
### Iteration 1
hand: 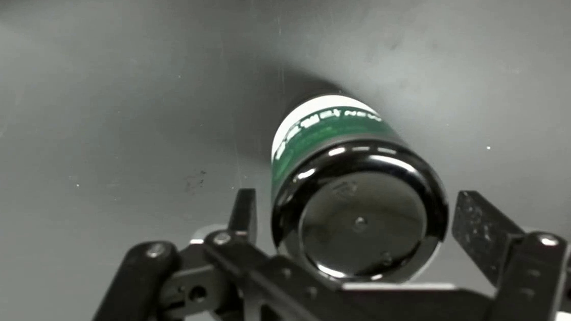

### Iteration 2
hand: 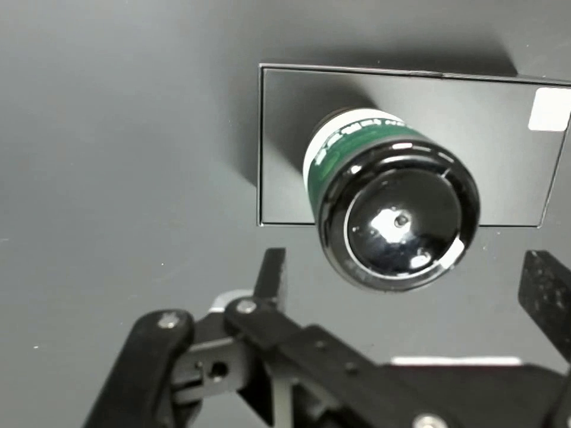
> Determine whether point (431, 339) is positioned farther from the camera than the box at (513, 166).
Yes.
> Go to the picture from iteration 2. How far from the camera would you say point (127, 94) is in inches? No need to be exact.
13
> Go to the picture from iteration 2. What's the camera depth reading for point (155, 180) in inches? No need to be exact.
14
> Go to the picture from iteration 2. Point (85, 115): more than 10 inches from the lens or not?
Yes.
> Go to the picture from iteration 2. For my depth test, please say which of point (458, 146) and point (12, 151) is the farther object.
point (12, 151)
